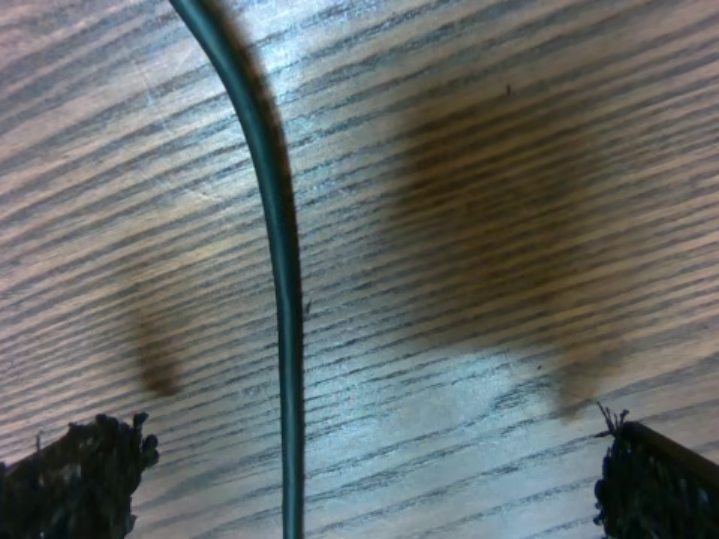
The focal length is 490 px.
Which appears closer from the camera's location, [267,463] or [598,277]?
[598,277]

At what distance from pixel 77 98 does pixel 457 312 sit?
0.082m

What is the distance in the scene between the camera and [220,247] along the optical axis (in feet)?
0.320

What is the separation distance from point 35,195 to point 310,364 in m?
0.064

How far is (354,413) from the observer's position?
110 millimetres

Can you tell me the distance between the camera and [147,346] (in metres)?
0.106

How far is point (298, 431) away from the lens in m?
0.111

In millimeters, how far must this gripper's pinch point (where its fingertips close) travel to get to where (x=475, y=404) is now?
27

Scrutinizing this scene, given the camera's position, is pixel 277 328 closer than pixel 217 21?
No

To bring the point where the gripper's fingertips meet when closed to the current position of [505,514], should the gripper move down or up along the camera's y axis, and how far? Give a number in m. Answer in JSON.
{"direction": "down", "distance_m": 0.026}

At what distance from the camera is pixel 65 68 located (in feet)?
0.285

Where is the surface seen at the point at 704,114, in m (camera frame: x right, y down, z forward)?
(0.062, -0.028, 0.084)

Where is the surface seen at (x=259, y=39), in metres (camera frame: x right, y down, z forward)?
(-0.017, -0.040, 0.084)

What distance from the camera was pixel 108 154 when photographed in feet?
0.302

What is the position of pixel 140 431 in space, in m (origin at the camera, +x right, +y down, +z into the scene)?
(-0.050, 0.037, 0.113)

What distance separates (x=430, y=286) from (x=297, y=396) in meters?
0.038

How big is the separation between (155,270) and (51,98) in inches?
1.41

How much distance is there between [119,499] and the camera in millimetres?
89

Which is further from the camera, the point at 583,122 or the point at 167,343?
the point at 167,343

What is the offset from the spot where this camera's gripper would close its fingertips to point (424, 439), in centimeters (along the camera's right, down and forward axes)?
(1.2, 0.5, 1.7)

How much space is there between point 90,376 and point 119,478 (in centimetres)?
3.0

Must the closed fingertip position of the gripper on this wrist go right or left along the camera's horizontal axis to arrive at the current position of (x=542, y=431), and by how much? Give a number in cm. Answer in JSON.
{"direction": "right", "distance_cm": 3.9}

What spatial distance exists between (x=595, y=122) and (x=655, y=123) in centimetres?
1.1

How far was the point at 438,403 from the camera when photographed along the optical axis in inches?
4.26

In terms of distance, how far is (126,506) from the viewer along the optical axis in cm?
9.3
